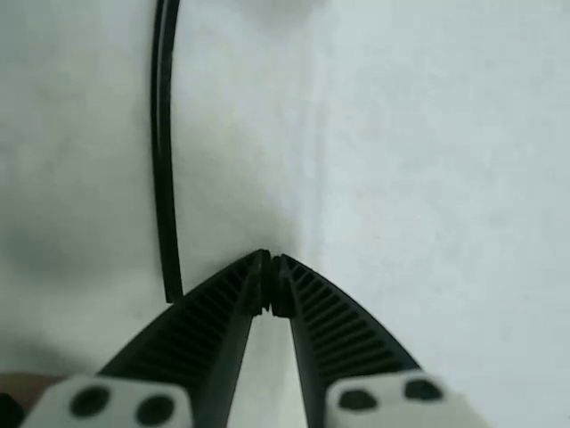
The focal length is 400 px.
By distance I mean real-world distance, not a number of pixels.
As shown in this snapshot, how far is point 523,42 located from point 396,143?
4.2 cm

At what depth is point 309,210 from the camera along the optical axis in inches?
4.66

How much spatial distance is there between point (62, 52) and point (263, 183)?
0.193 feet

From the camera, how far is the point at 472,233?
126 millimetres

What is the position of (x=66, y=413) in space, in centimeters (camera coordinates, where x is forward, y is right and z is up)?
(6.5, -3.7, -3.2)

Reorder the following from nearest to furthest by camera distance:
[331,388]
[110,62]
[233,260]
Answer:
[331,388]
[110,62]
[233,260]

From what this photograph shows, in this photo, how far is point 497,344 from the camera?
143mm

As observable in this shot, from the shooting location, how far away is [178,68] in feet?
0.33

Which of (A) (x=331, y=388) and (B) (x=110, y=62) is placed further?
(B) (x=110, y=62)

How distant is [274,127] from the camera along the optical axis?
0.357 ft

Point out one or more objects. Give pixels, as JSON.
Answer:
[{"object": "black cable", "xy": [163, 144]}]

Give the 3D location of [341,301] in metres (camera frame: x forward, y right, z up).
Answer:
(0.102, 0.012, -0.022)

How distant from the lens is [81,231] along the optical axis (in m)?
0.12

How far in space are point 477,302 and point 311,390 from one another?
0.08 metres

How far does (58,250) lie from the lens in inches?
4.56

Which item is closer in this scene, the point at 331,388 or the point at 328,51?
the point at 331,388

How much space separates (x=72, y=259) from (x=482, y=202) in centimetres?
12.3

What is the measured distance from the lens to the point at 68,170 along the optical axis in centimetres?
10.8
